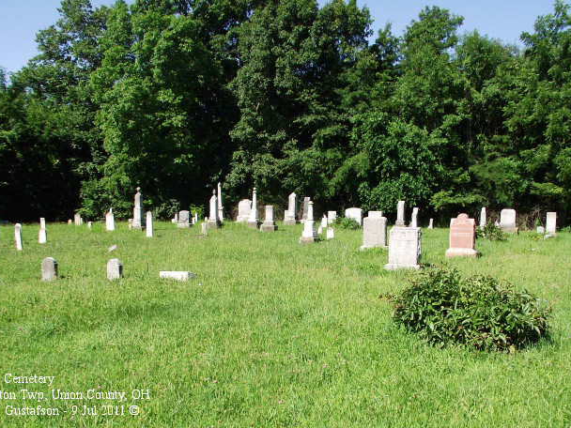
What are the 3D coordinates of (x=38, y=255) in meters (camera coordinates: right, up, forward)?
(-6.64, -1.13, 11.09)

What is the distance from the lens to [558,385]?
395cm

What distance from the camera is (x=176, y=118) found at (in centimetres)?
2548

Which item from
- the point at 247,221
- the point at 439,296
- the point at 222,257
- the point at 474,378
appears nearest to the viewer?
the point at 474,378

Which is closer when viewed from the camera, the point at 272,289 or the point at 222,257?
the point at 272,289

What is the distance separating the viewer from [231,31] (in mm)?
28486

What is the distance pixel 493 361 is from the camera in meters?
4.43

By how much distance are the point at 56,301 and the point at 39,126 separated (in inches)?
1055

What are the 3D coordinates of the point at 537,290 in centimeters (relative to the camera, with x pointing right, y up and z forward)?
(428, -130, 719)

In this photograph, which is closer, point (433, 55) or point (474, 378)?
point (474, 378)

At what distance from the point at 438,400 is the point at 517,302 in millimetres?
1665

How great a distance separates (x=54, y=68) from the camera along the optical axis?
99.8ft

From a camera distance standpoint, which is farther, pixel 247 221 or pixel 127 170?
pixel 127 170

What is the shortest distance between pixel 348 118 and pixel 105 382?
940 inches

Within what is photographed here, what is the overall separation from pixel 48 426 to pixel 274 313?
127 inches

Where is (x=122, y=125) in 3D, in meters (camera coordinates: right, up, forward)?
(-9.45, 5.14, 23.99)

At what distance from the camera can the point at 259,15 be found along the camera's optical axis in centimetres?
2614

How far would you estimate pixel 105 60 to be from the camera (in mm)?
26184

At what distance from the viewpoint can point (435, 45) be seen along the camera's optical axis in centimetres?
2605

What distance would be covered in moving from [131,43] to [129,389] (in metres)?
28.9

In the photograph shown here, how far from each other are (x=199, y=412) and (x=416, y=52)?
27.2 meters

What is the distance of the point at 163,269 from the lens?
9012 mm

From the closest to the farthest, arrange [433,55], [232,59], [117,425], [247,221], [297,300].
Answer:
1. [117,425]
2. [297,300]
3. [247,221]
4. [433,55]
5. [232,59]
